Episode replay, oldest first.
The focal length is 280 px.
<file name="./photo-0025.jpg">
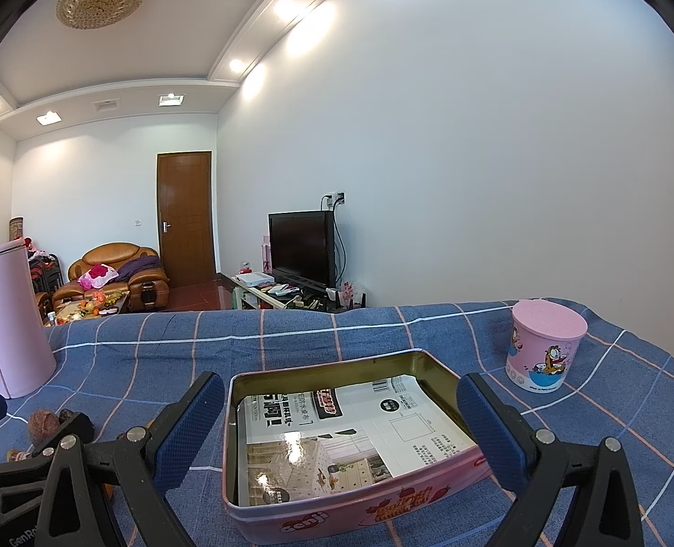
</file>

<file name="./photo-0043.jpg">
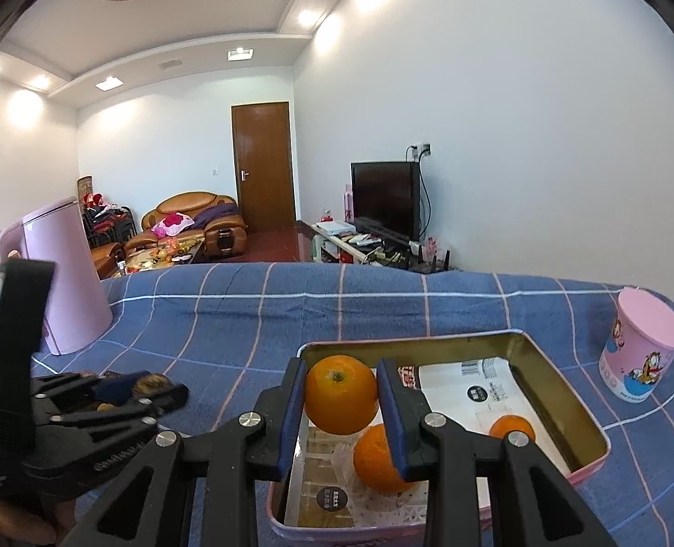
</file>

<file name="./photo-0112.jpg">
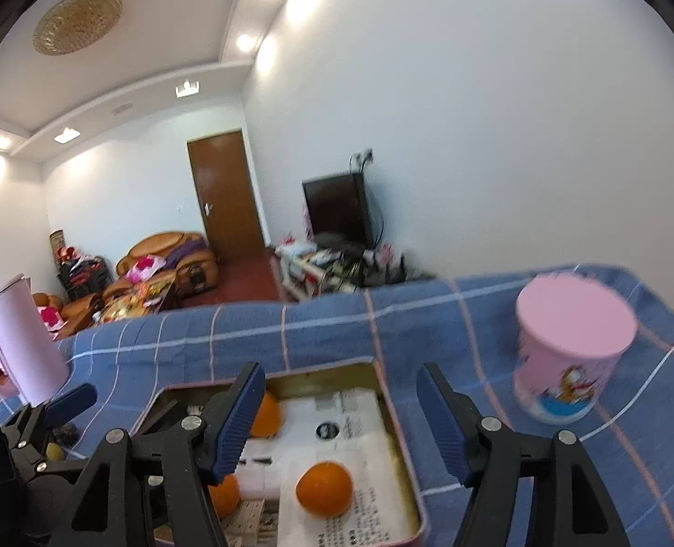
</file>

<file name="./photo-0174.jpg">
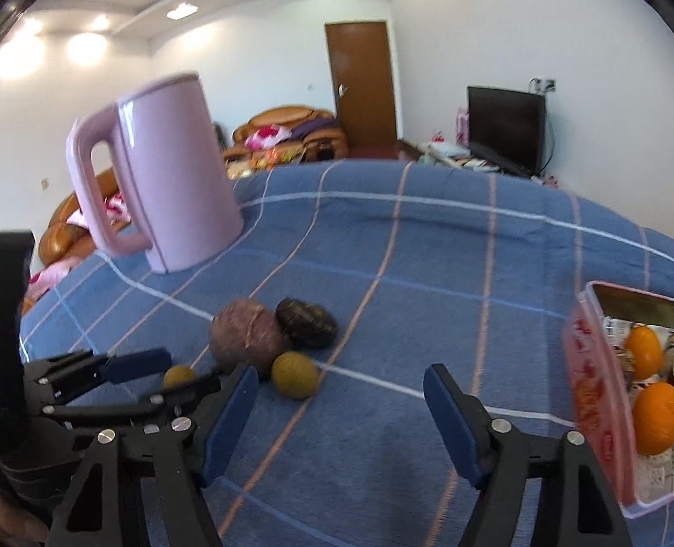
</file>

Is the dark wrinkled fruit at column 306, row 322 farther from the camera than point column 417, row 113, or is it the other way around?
point column 417, row 113
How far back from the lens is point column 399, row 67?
~3.2 m
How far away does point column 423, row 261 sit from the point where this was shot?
~0.2 m
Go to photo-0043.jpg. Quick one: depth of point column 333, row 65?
~2.3 m
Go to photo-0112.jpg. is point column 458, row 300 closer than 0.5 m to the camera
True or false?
true
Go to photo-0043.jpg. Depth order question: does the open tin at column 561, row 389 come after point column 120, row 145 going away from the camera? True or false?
false
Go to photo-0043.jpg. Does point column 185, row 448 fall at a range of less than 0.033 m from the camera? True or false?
false
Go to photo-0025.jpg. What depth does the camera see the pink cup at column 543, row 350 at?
~0.2 m
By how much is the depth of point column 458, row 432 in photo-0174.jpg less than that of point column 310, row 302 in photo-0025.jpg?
1.5 m
